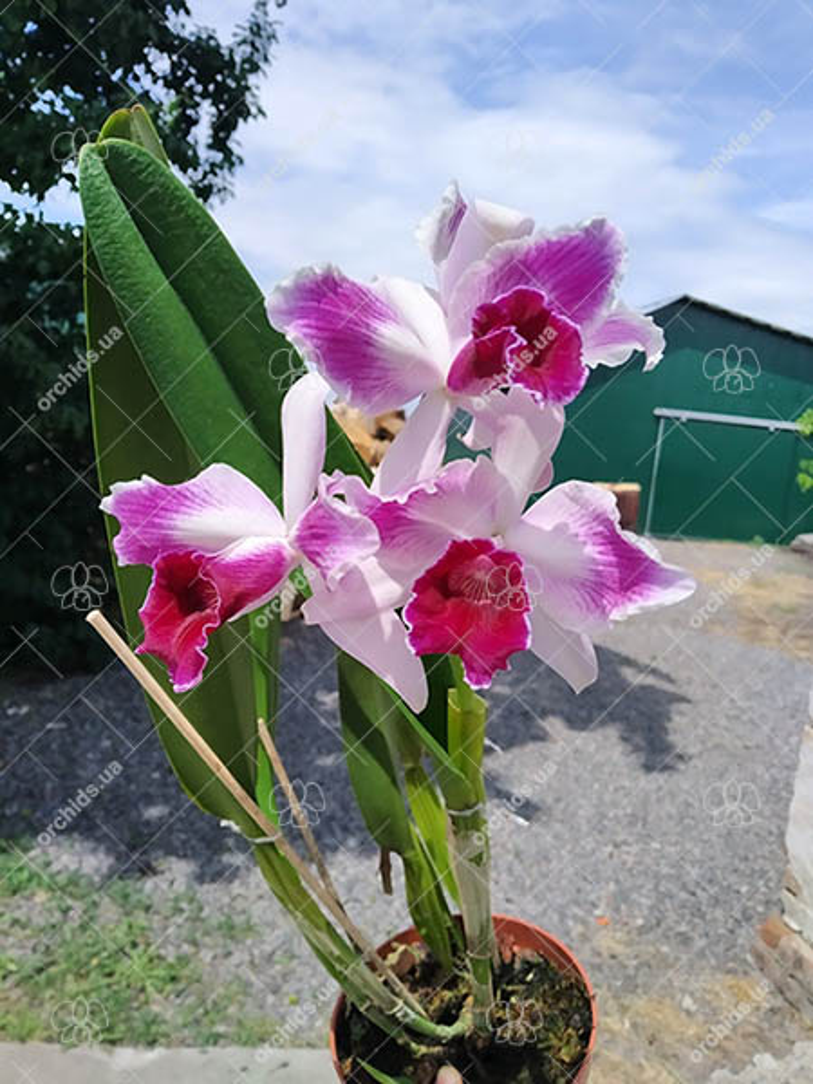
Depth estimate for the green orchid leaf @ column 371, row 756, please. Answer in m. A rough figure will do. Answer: 0.49 m
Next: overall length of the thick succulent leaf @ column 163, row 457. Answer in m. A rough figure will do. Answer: 0.27 m
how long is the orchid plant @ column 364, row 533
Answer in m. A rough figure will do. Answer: 0.31 m
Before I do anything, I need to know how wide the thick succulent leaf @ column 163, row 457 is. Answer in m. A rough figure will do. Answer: 0.06 m
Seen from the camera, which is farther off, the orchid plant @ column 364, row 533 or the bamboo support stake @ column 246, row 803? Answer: the bamboo support stake
